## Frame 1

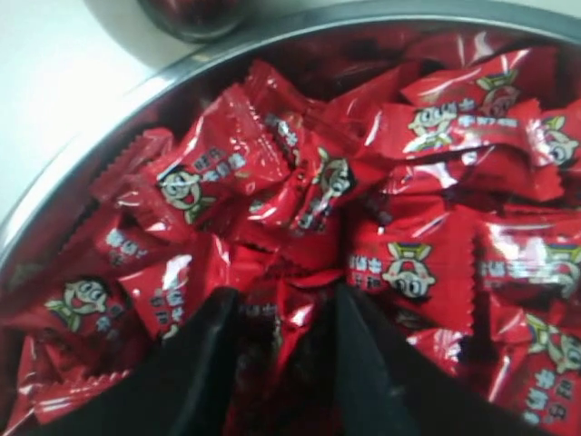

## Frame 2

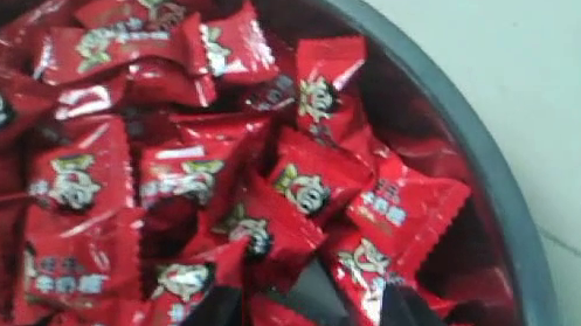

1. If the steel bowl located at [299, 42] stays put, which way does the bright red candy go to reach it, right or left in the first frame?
Left
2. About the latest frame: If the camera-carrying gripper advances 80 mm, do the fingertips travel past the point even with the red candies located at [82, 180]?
Yes
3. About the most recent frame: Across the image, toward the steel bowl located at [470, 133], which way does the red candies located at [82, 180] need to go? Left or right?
Right
